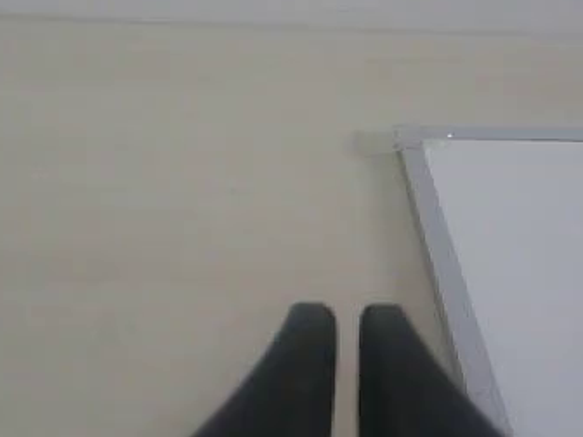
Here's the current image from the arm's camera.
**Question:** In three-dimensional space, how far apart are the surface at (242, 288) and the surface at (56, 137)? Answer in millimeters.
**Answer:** 177 mm

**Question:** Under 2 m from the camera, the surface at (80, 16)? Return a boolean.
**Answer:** true

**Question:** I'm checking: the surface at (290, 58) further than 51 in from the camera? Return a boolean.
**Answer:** false

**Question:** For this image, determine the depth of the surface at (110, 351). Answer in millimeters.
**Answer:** 388 mm

